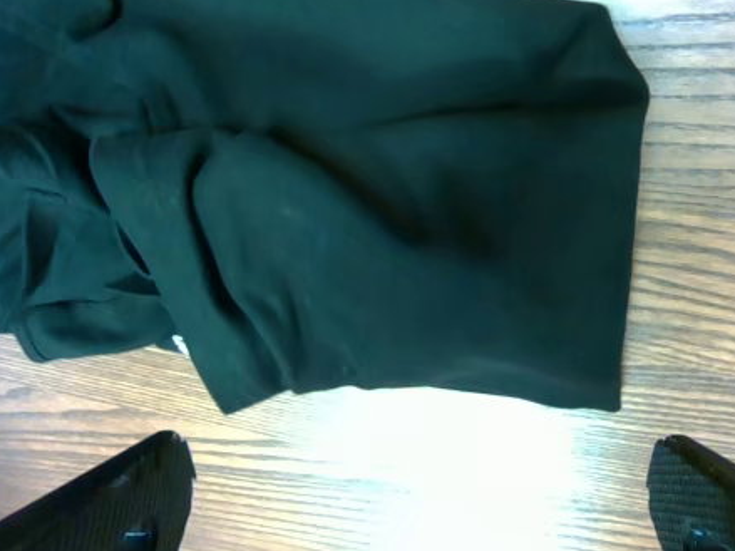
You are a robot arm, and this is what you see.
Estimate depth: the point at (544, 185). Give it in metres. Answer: 0.211 metres
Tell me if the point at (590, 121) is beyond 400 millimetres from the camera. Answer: No
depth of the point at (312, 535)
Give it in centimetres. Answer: 35.7 centimetres
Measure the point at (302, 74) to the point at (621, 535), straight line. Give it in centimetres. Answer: 28.2 centimetres
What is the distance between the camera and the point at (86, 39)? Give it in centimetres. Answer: 24.9 centimetres
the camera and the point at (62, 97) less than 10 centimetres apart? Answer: No
